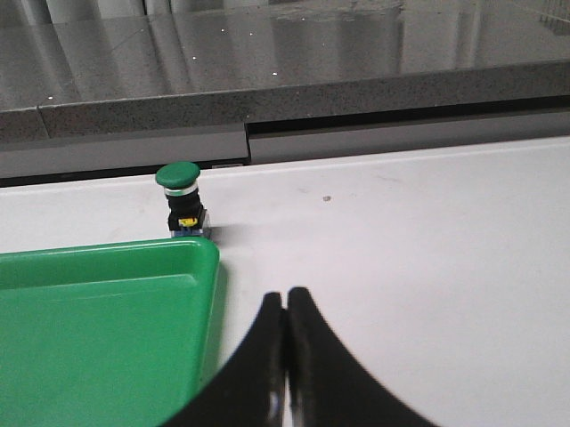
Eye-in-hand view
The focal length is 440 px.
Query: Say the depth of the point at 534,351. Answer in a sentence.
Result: The photo places the point at 534,351 at a depth of 29 cm.
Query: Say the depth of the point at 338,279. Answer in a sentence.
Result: The photo places the point at 338,279 at a depth of 36 cm.
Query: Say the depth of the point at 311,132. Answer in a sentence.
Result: The photo places the point at 311,132 at a depth of 54 cm.
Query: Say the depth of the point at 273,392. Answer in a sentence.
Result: The photo places the point at 273,392 at a depth of 7 cm.
